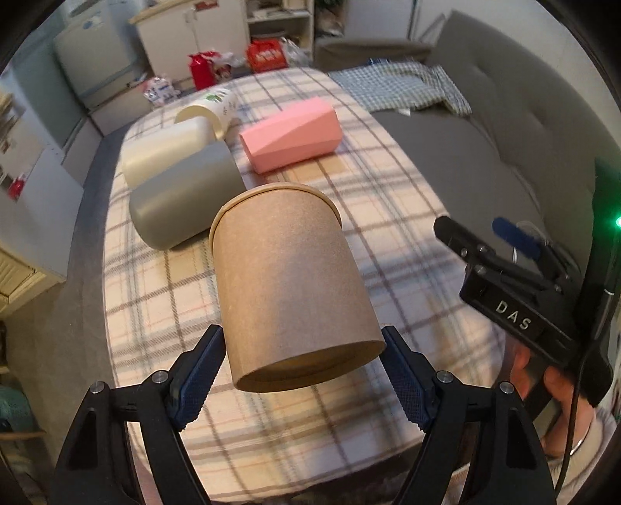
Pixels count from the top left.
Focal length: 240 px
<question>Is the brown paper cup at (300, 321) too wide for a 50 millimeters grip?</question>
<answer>Yes</answer>
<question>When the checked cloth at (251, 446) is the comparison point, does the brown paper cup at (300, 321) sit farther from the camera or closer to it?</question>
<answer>Closer</answer>
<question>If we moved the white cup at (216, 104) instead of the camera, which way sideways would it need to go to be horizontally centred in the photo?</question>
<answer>Right</answer>
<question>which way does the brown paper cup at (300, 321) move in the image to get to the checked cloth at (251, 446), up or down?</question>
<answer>Down</answer>
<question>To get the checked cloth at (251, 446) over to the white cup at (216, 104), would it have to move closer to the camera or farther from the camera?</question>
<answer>Farther</answer>
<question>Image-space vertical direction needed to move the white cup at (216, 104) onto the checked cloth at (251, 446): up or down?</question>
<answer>Down</answer>
